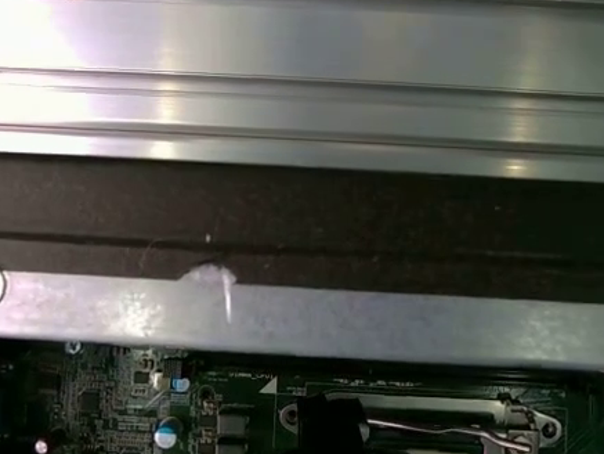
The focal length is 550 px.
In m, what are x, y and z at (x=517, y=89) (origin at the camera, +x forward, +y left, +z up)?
(0.227, -0.090, 0.058)

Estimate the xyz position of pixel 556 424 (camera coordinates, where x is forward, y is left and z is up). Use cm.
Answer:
(20.2, -9.3, -7.2)

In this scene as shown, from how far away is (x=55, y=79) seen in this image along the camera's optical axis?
23.0cm

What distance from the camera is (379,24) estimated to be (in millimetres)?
226

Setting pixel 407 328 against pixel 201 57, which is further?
pixel 201 57

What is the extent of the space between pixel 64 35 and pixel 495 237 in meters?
0.227

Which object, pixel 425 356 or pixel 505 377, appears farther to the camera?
pixel 505 377

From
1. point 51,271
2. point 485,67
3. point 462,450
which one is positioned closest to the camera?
point 51,271

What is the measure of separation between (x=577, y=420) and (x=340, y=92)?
15.7 cm

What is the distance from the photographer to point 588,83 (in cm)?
22.6

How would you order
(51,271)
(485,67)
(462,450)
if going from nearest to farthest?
1. (51,271)
2. (462,450)
3. (485,67)

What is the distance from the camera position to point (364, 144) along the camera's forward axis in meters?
0.234

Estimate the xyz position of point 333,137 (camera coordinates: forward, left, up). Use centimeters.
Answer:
(23.4, -1.4, 3.8)

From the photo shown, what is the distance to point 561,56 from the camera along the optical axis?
0.740 ft

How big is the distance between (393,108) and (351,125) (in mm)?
19

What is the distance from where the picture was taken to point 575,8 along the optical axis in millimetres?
225

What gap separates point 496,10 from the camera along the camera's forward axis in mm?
225

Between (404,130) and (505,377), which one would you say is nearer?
(505,377)

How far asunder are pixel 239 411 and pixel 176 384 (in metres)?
0.026

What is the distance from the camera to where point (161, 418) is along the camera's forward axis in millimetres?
202

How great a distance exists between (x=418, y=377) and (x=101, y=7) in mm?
197

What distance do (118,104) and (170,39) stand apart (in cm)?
3.6

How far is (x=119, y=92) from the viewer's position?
23.1 cm
